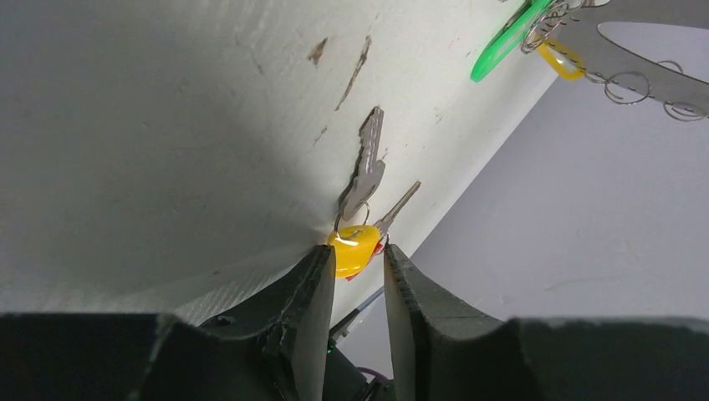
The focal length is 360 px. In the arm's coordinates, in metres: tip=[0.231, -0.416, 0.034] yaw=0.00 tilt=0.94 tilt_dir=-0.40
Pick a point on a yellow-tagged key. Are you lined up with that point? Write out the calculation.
Yellow-tagged key: at (355, 242)
Going straight down, the gripper lands at: (343, 240)
Offset right in the image ≈ 0.003 m
Offset up in the image ≈ -0.006 m
Image right, in the arm's axes = (cos(yaw), sin(yaw)) = (cos(0.00), sin(0.00)) = (1.000, 0.000)
Image up, in the arm's axes = (-sin(yaw), cos(yaw)) = (0.000, 1.000)
Move = offset right * image right + offset up * image up = 0.003 * (1.000, 0.000) + (-0.006) * (0.000, 1.000) = (0.003, -0.006) m
New position = tip + move = (0.231, -0.416) + (0.003, -0.006) = (0.234, -0.422) m
Length of the move = sqrt(0.003^2 + (-0.006)^2) = 0.007 m
Lined up (within 0.02 m)? 0.007 < 0.02, so yes
